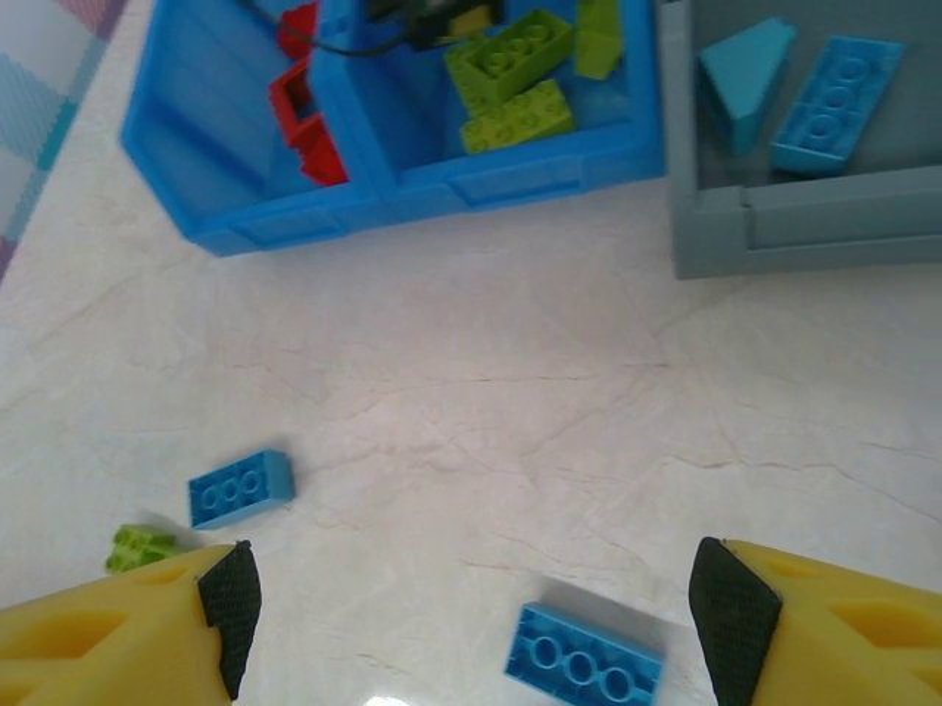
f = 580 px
Query: To slide the dark grey plastic bin @ (795, 227) to the nearest side edge of the photo, which way should it move, right or left?
A. right B. left
Result: A
Query: To carry the blue studded brick @ (585, 656) over to the flat blue brick @ (847, 96), should the arm head toward the right side of the frame?
A. no B. yes
Result: B
Query: Which sideways direction, left or right, would not bring the gripper nearer to the blue studded brick @ (585, 656) as the camera sees it?
A. right B. left
Result: B
